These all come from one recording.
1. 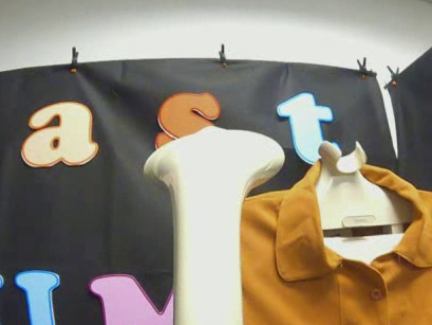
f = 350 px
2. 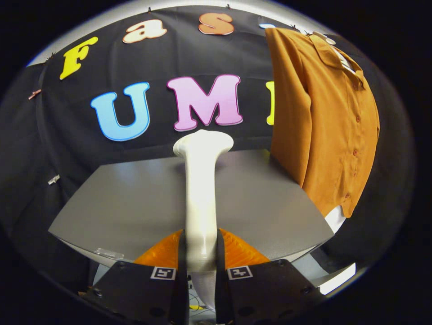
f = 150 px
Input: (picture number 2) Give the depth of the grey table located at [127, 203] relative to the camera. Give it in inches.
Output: 9.3
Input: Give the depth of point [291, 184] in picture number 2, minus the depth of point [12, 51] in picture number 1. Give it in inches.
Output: -32.0
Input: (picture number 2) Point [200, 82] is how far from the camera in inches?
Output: 23.9
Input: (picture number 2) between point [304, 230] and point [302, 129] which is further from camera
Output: point [302, 129]
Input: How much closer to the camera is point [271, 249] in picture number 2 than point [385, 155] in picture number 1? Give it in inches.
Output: 40.0
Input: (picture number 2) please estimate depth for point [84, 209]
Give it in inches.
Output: 8.0
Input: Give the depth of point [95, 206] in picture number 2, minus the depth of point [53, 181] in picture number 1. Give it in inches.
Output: -27.2
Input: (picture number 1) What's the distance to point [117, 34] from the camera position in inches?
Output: 46.7
